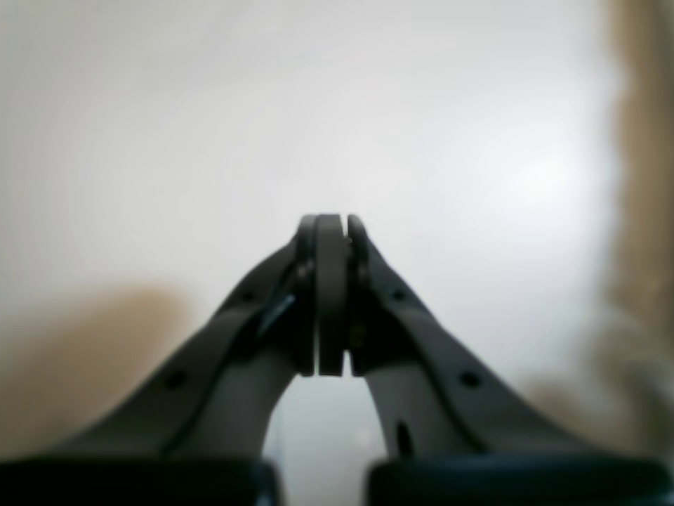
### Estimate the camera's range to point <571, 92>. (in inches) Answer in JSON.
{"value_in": 7.9}

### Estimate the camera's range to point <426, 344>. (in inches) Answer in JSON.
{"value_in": 2.8}

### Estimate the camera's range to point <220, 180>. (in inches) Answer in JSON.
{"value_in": 6.9}

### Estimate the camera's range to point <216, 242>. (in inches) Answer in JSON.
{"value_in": 6.8}

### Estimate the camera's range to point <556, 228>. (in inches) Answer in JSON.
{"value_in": 7.8}

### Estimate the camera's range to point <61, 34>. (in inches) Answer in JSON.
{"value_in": 6.4}

